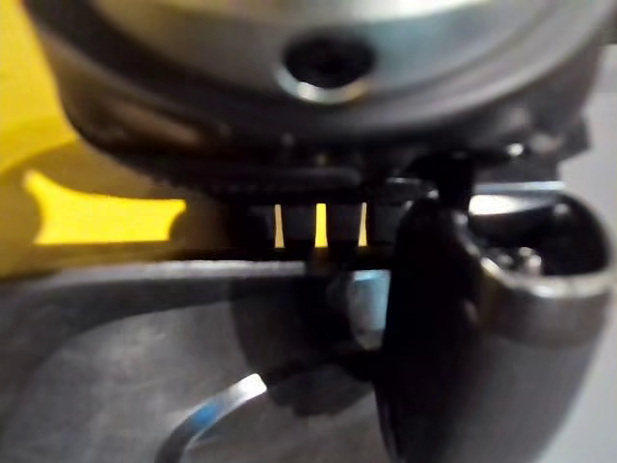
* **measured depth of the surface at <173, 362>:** 91 millimeters.
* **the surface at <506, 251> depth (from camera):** 48 millimeters.
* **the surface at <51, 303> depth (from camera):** 78 millimeters.
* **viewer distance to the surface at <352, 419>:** 115 millimeters.
